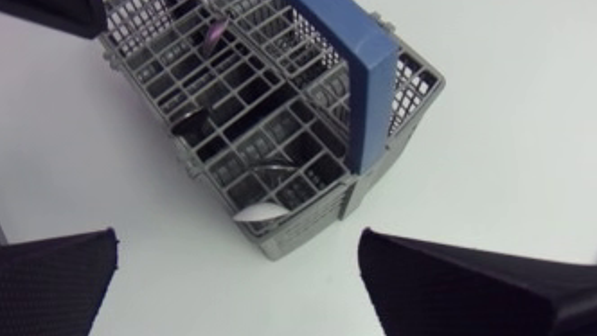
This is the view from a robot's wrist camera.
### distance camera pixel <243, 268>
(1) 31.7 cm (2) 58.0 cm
(1) 31.7 cm

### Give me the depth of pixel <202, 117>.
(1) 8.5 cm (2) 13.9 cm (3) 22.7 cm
(3) 22.7 cm

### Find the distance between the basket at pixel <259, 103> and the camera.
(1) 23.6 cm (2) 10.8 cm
(1) 23.6 cm

